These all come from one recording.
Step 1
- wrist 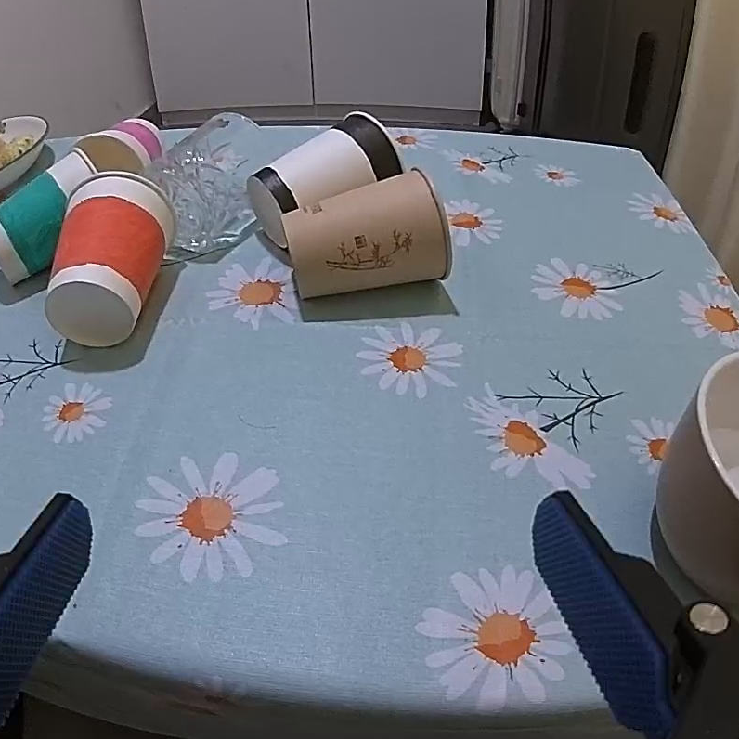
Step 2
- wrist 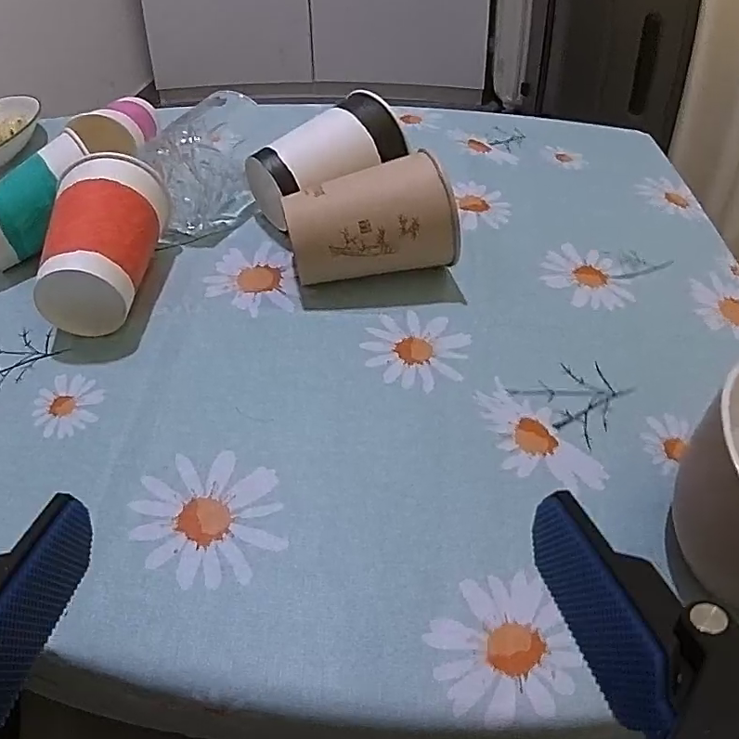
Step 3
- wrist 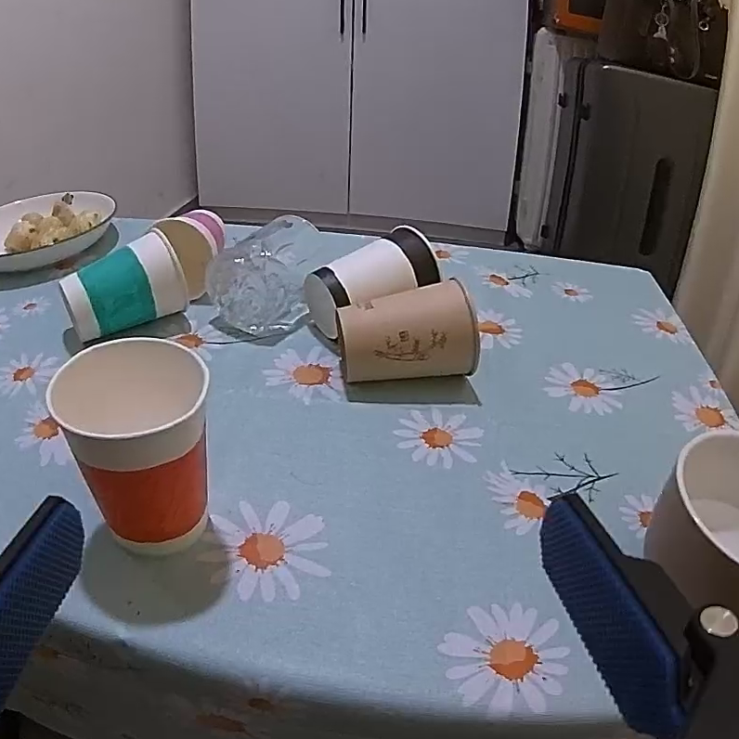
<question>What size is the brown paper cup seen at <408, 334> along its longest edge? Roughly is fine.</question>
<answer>9cm</answer>
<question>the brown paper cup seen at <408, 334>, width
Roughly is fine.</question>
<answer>6cm</answer>
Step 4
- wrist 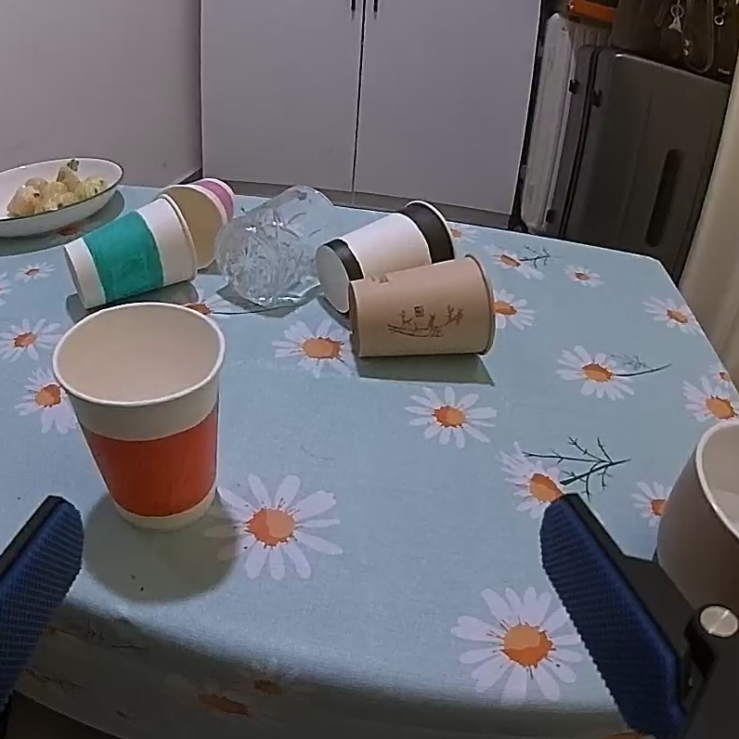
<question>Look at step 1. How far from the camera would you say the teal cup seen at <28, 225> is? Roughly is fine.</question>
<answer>35cm</answer>
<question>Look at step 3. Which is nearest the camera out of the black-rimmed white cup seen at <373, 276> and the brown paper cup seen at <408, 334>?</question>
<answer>the brown paper cup</answer>
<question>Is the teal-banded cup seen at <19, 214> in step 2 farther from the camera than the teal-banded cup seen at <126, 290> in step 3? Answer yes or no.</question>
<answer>no</answer>
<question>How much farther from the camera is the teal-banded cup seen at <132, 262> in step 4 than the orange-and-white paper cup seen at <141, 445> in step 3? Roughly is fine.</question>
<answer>19cm</answer>
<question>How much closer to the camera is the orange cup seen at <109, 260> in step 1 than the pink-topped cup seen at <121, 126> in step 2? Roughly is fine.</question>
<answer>7cm</answer>
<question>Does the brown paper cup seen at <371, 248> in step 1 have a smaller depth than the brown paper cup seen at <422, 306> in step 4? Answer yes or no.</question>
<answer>yes</answer>
